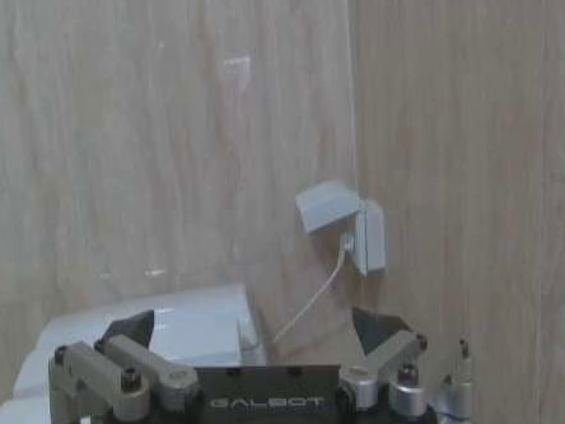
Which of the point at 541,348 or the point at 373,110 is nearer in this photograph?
the point at 541,348

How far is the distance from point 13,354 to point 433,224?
92.5 centimetres

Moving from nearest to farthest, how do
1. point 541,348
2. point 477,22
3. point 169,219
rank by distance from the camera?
1. point 541,348
2. point 477,22
3. point 169,219

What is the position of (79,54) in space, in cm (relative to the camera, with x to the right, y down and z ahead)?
(-43.1, -25.2, 82.5)

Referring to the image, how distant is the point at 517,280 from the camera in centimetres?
45.8

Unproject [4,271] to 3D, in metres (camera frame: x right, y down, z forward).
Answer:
(-0.634, 0.103, 0.877)

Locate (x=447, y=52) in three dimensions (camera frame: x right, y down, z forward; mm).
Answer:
(207, -152, 544)

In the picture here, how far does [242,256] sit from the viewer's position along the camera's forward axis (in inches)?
37.33

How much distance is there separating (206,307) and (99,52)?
0.461 metres

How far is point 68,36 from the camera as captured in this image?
81.7cm

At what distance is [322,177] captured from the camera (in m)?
0.944

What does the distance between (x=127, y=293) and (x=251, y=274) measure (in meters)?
0.287

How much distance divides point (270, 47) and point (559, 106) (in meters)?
0.601

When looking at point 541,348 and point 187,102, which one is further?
point 187,102

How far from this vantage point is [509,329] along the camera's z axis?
478 millimetres

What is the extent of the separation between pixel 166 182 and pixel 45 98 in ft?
0.951

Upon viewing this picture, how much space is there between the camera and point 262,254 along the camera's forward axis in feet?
3.128

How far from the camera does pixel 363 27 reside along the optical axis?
81.4 cm

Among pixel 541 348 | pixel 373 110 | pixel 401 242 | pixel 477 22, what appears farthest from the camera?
pixel 373 110

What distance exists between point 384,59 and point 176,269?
55.2cm

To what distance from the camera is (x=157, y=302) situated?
2.764 ft

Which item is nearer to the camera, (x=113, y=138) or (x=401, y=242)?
(x=401, y=242)

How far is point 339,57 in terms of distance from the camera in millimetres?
907
